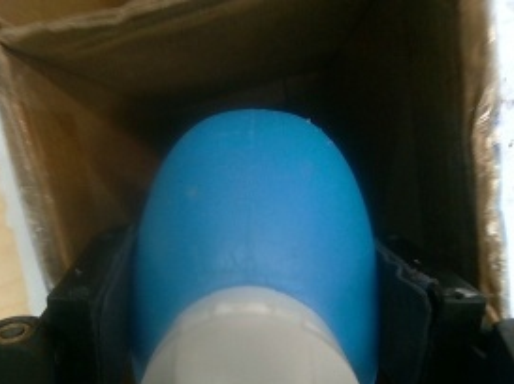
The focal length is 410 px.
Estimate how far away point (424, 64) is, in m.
0.094
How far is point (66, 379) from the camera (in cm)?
7.4
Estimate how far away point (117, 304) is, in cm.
8.0
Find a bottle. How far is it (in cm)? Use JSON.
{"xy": [273, 241], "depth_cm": 7.7}
